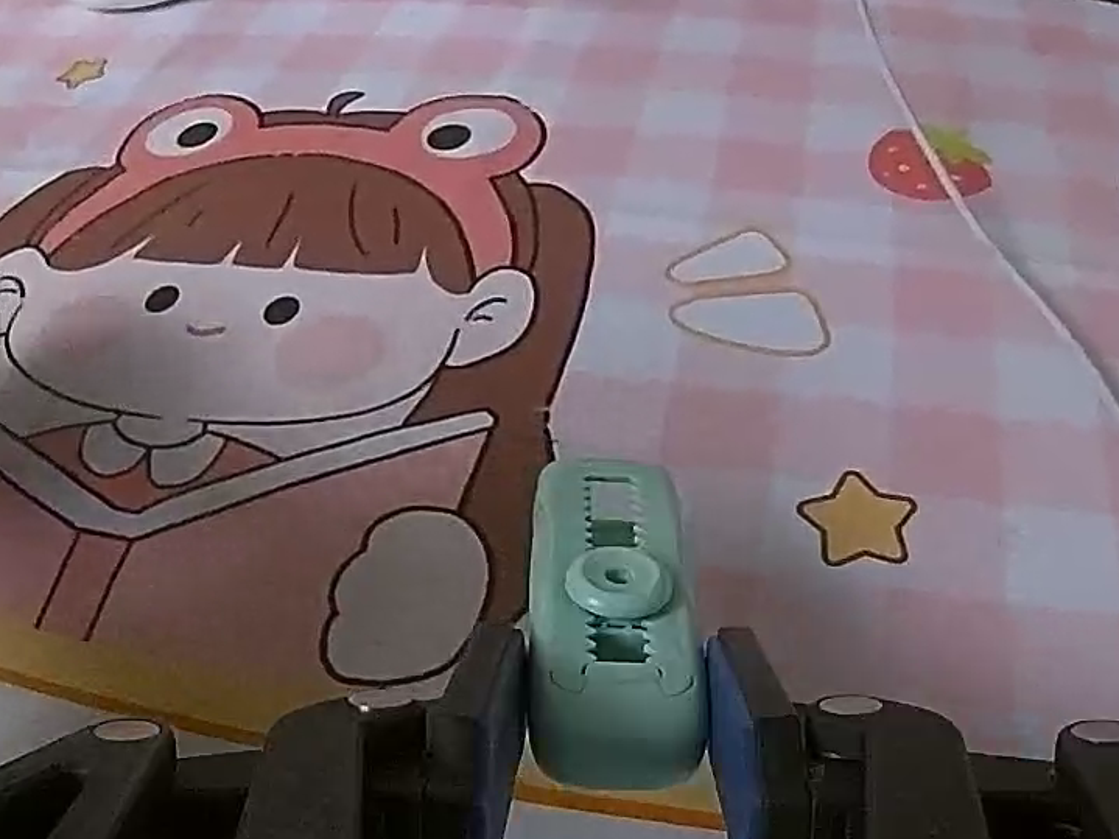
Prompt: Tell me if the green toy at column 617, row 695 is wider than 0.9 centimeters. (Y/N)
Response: Y.

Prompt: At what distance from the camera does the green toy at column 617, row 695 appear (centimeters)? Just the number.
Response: 12.9

